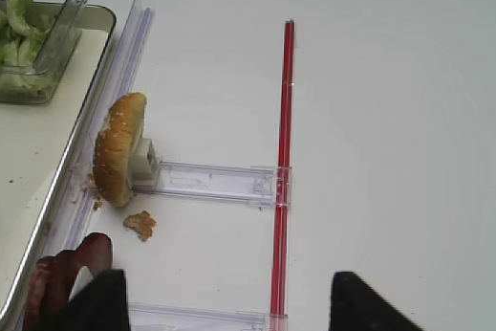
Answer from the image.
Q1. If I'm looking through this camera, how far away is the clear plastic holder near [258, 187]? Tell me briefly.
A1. About 15.8 inches.

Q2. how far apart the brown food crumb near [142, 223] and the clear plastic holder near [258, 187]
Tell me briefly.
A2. 4.0 inches

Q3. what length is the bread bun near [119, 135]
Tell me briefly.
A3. Maybe 3.2 inches.

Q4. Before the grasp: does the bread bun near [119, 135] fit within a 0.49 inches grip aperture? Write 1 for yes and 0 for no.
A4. 0

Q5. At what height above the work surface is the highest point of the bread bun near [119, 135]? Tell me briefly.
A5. It reaches 3.1 inches.

